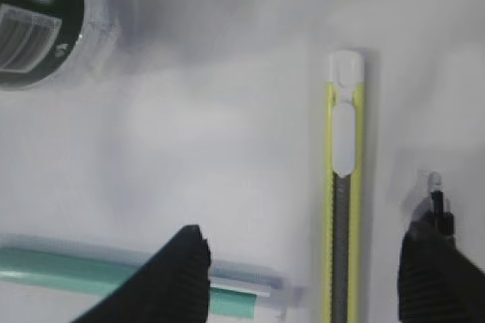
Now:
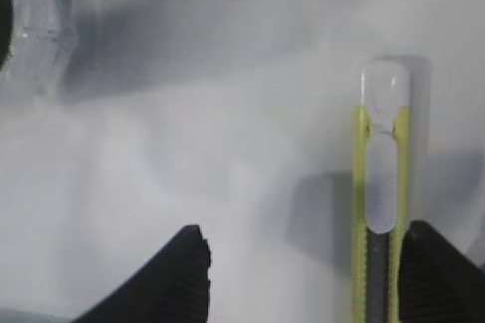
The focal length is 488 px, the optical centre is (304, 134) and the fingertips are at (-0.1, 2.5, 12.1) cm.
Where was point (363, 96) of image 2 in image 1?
[331, 75]
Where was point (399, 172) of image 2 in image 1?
[357, 131]
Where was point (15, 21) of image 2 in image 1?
[84, 14]
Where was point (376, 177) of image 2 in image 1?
[340, 134]
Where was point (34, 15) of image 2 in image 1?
[92, 11]
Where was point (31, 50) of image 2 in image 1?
[89, 38]
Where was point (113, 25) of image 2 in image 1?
[146, 18]
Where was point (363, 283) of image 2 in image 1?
[330, 215]
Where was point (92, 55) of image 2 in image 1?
[131, 42]
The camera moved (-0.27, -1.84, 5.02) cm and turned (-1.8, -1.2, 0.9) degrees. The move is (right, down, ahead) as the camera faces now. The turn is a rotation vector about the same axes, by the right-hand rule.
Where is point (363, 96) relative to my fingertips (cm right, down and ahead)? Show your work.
Match in image 1: (331, 75)
Lens distortion: small
With the camera's turn undone = (331, 75) rotated by (1.8, 1.2, -0.9) degrees = (340, 59)
Shift in y = 59 - 96 = -37 px
Pixels from centre = 59 - 134 = -75 px
Depth = (focal length * move down - pixels from centre * move ahead) / shift = (488 * (-1.84) - (-75) * 5.02) / (-37) = (-897.92 - (-376.5)) / (-37) = -521.42 / (-37) = 14.1 cm
Right of the camera = (x - centre x) * depth / focal length = (363 - 304) * 14.1 / 488 = 1.7 cm
Down from the camera = (y - centre y) * depth / focal length = (96 - 134) * 14.1 / 488 = -1.1 cm
From the fingertips = (right, down, depth) - fingertips = (1.7, -1.1, 14.1) - (-0.1, 2.5, 12.1) = (1.8, -3.6, 2.0) cm
Would closing now pinch that exact spot? no
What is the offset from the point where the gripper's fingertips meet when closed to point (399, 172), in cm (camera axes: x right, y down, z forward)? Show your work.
Match in image 1: (357, 131)
Lens distortion: small
With the camera's turn undone = (357, 131) rotated by (1.8, 1.2, -0.9) degrees = (367, 115)
Shift in y = 115 - 172 = -57 px
Pixels from centre = 115 - 134 = -19 px
Depth = (focal length * move down - pixels from centre * move ahead) / shift = (488 * (-1.84) - (-19) * 5.02) / (-57) = (-897.92 - (-95.38)) / (-57) = -802.54 / (-57) = 14.1 cm
Right of the camera = (x - centre x) * depth / focal length = (399 - 304) * 14.1 / 488 = 2.7 cm
Down from the camera = (y - centre y) * depth / focal length = (172 - 134) * 14.1 / 488 = 1.1 cm
From the fingertips = (right, down, depth) - fingertips = (2.7, 1.1, 14.1) - (-0.1, 2.5, 12.1) = (2.8, -1.4, 2.0) cm
Would closing now pinch that exact spot? no
